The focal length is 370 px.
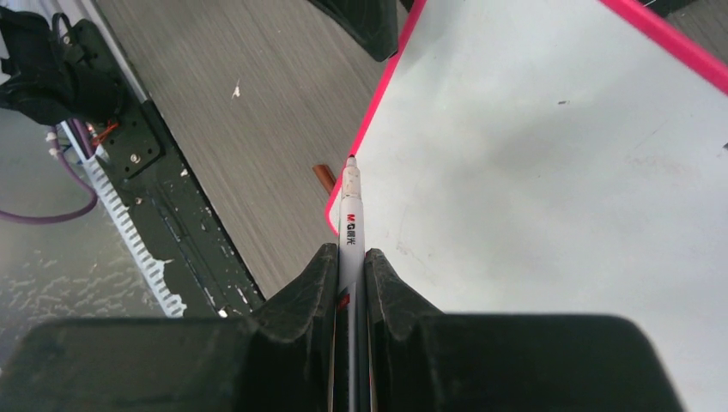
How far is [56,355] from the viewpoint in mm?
32

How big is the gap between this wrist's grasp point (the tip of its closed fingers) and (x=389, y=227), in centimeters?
17.9

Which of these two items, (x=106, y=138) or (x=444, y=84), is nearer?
(x=444, y=84)

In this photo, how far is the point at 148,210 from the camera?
1.512ft

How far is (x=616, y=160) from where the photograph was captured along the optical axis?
17.3 centimetres

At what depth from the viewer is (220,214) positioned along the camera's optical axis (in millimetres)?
444

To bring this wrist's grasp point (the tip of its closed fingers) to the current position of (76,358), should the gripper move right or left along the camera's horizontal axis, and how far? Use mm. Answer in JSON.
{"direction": "left", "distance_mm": 22}

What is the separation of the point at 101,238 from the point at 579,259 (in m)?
0.535

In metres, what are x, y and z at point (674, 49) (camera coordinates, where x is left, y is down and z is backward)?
(-0.117, -0.060, -0.137)

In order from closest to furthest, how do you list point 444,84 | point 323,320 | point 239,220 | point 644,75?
point 323,320
point 644,75
point 444,84
point 239,220

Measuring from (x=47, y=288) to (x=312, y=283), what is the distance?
1.921 ft

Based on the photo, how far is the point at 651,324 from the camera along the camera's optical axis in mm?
203

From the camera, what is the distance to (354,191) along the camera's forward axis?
15.6 centimetres

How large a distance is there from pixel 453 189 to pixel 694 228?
127 mm

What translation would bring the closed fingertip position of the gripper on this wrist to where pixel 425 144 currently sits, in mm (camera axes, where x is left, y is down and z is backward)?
(-47, -62, -99)

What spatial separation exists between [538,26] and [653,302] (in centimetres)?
15.6

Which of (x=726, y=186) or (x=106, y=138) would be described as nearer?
(x=726, y=186)

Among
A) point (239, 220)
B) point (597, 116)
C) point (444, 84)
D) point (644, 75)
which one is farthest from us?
point (239, 220)

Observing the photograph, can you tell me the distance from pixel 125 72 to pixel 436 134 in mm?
425

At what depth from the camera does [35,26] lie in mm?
354

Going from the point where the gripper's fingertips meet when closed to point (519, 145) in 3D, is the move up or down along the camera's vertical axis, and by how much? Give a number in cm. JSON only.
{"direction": "up", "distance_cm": 5.4}

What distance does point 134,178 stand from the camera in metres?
0.463

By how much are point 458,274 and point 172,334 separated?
285 mm

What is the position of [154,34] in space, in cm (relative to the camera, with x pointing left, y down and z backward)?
(24.9, -21.4, -44.7)

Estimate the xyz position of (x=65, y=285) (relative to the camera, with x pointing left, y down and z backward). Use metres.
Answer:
(0.398, 0.101, -0.498)

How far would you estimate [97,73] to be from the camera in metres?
0.426

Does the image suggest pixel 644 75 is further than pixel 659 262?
No
